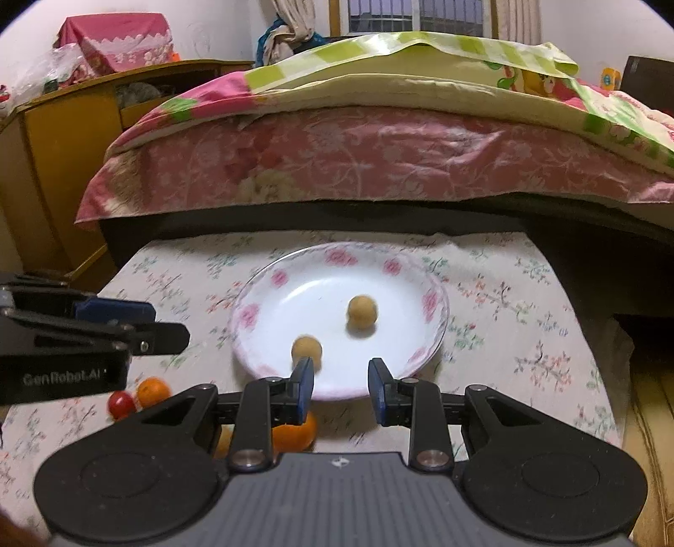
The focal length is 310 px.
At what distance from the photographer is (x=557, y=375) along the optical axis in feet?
0.682

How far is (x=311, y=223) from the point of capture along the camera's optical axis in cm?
39.1

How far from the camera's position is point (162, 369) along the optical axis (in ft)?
0.818

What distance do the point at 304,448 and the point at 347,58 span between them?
1.393 ft

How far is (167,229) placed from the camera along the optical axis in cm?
42.1

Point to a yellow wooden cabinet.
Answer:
(51,168)

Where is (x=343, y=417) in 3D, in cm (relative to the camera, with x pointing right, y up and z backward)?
(0.2, -8.9, -21.0)

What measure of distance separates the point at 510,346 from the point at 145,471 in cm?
26.8

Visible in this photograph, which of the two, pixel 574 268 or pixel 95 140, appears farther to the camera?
pixel 95 140

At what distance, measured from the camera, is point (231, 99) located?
30.6cm

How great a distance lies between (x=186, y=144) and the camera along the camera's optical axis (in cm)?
36.4

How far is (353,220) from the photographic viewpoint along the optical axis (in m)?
0.377

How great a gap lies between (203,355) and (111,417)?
10.9cm

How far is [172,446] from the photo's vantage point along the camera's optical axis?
54mm

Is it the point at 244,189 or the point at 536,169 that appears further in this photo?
the point at 244,189

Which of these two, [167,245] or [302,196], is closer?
[302,196]

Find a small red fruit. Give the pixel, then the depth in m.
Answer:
[121,404], 0.193 m

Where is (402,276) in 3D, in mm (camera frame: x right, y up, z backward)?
(59, 15, -294)

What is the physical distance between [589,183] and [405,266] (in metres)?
0.275
